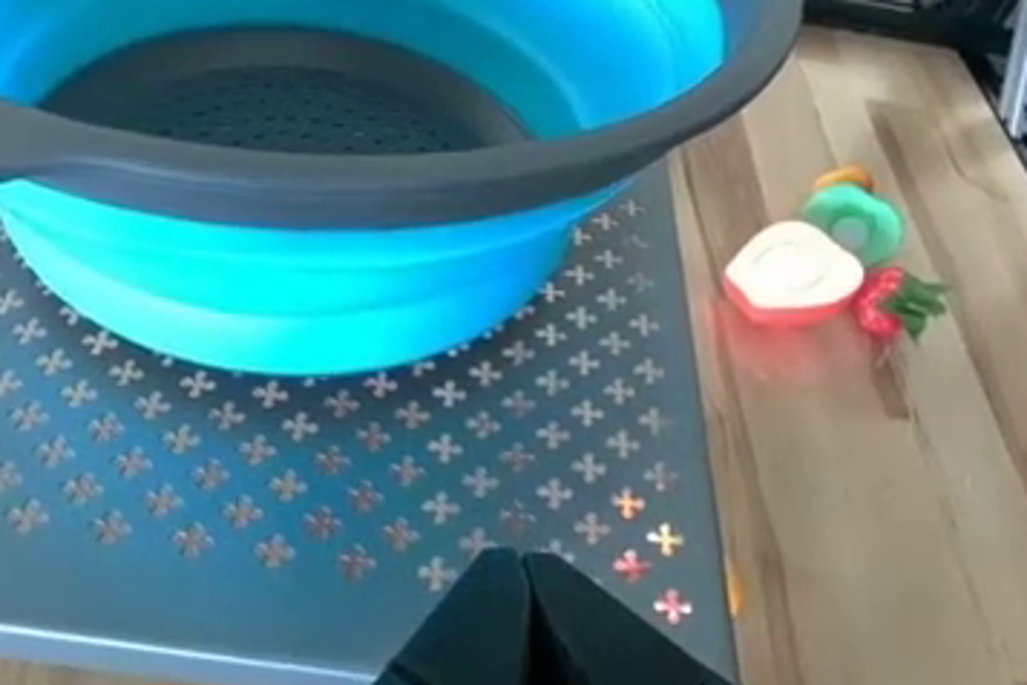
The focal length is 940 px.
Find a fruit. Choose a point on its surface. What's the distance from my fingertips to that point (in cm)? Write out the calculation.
Where the fingertips would meet: pixel (517, 614), depth ≈ 11.0 cm
Fruit: pixel (792, 277), depth ≈ 46.1 cm
Forward = object depth - fingertip depth = 46.1 - 11.0 = 35.1 cm
Right of the fingertips ≈ 16.9 cm
Down from the fingertips ≈ -10.5 cm
Total distance = √(forward² + right² + down²) = √(35.1² + 16.9² + (-10.5)²) = 40.3 cm
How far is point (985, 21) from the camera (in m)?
0.695
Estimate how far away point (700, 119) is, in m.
0.158
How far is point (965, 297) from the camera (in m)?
0.519
